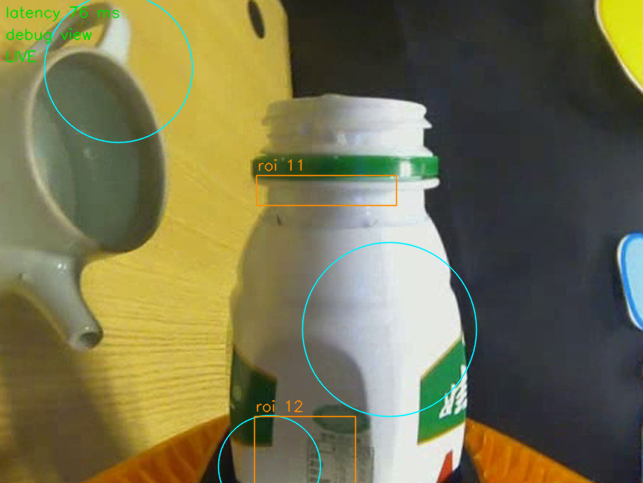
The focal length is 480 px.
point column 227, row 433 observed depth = 0.122 metres
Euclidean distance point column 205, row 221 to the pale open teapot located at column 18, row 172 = 0.264 metres
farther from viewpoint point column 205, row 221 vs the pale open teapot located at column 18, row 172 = point column 205, row 221
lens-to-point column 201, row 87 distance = 0.362 metres
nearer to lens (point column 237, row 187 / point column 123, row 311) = point column 123, row 311
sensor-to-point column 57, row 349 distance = 0.171 metres
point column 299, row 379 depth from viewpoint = 0.075 metres
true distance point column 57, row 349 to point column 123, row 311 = 0.055 metres
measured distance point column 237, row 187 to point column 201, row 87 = 0.105 metres
